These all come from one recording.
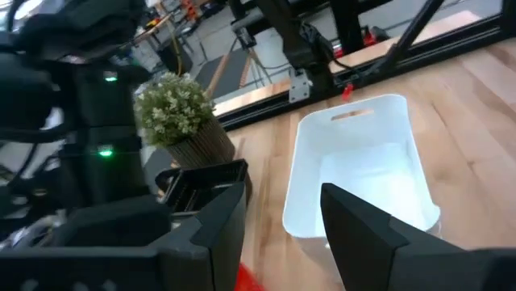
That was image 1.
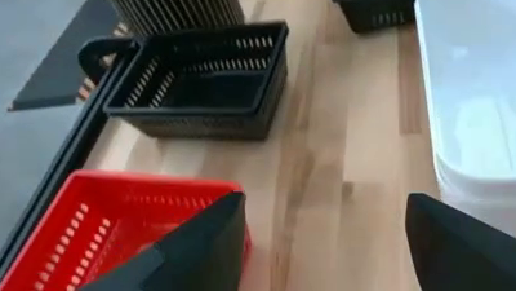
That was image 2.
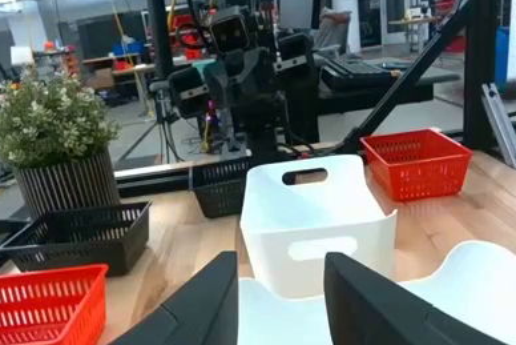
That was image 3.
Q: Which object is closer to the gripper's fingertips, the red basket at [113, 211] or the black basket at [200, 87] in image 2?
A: red basket
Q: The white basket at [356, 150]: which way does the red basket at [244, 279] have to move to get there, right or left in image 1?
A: right
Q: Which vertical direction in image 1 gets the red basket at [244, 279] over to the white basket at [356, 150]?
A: up
